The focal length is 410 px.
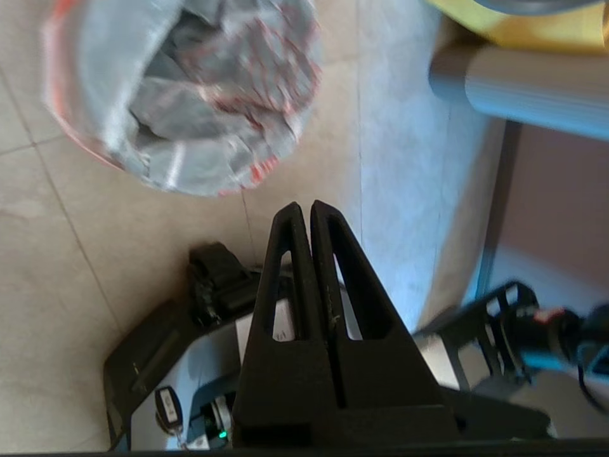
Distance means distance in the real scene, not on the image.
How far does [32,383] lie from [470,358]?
74.0 cm

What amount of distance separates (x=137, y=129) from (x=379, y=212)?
765mm

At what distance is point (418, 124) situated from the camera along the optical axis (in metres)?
1.040

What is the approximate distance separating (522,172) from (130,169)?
3.884ft

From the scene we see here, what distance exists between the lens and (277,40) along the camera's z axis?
445 mm

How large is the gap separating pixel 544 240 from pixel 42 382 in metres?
1.332

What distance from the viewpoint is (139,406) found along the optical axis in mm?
561

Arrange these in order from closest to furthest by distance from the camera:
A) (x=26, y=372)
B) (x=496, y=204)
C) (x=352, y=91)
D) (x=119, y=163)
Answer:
(x=119, y=163) < (x=26, y=372) < (x=352, y=91) < (x=496, y=204)

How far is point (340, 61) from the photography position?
2.730 feet

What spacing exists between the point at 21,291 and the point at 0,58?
1.155 ft

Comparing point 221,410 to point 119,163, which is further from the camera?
point 221,410

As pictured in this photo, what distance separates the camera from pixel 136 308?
0.765 m

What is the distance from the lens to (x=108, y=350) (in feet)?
2.510

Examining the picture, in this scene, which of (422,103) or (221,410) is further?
(422,103)

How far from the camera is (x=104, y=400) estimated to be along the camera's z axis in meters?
0.804

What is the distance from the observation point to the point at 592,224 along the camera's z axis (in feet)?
3.753

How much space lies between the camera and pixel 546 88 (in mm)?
779

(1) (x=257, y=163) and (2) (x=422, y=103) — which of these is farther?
(2) (x=422, y=103)

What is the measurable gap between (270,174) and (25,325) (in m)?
0.516

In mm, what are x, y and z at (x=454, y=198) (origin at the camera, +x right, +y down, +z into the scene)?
(435, -86, 1246)

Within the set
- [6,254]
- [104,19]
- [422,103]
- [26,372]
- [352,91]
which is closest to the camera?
[104,19]

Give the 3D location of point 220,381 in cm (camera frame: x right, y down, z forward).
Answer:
(-13.2, 23.8, 62.9)

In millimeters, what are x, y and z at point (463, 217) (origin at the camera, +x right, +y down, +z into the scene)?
(486, -34, 1315)
